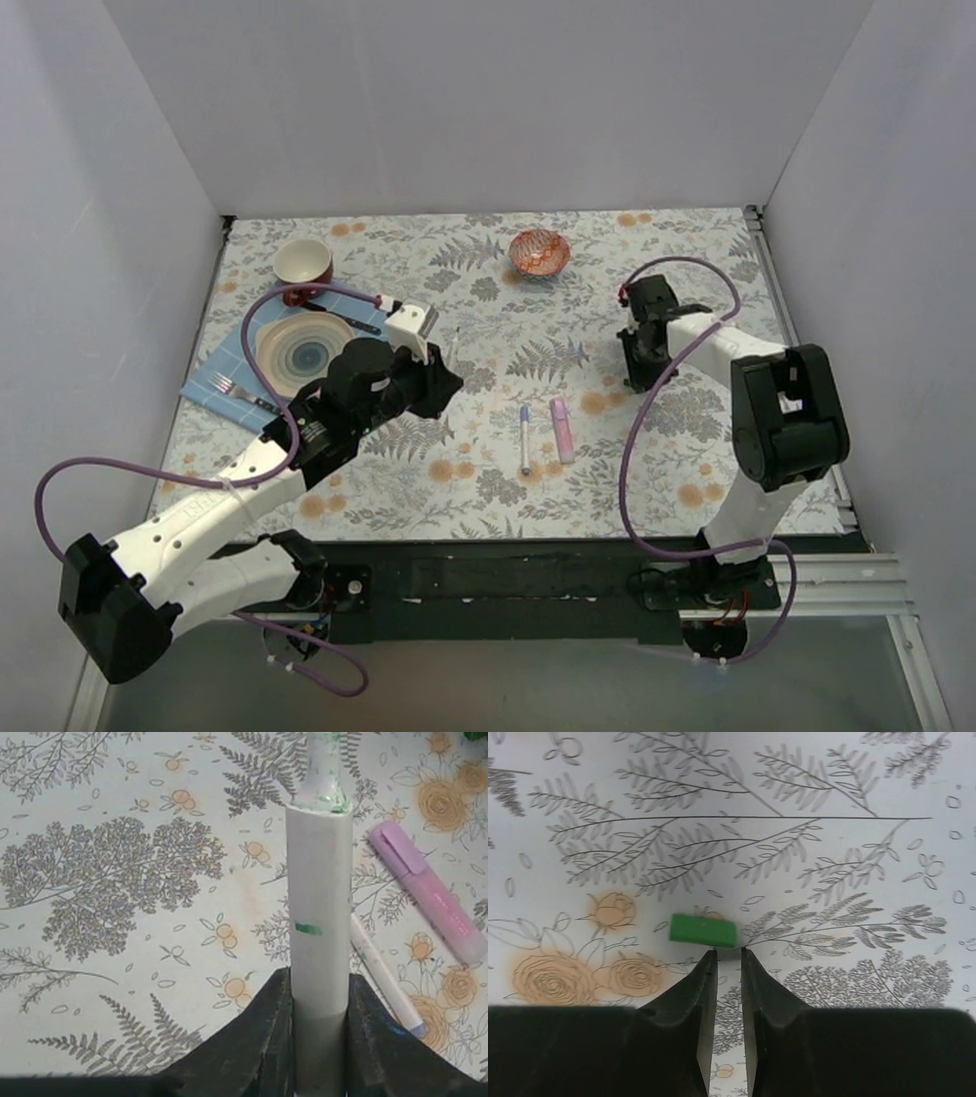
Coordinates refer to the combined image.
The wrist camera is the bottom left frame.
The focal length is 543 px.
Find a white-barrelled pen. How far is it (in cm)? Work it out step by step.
Pixel: (317, 887)
Endpoints: (290, 916), (350, 916)
Apparent size = 350 − 290 = 60 px
Physical size ≈ 1.2 cm
Distance from the camera = focal length × physical size / apparent size = 543 × 1.2 / 60 = 10.9 cm
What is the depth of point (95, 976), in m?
0.314
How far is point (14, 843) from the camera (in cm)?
32.0
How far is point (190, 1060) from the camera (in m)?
0.086
